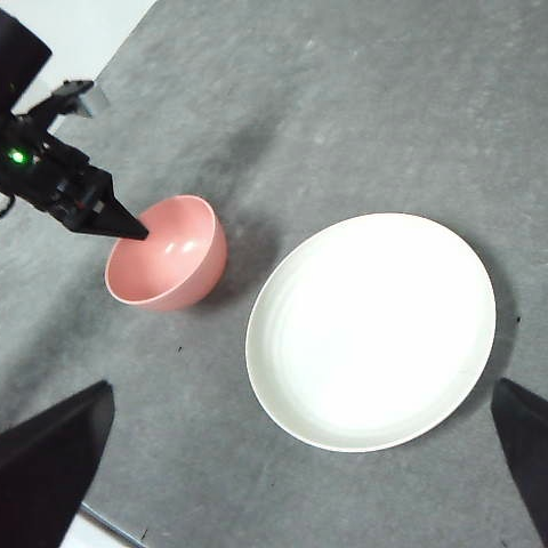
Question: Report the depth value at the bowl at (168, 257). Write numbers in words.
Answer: fifty-four centimetres

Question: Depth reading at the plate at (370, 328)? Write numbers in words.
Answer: forty-one centimetres

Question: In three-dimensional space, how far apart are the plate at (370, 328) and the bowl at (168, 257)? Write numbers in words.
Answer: twenty-four centimetres

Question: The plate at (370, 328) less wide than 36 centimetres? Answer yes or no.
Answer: yes

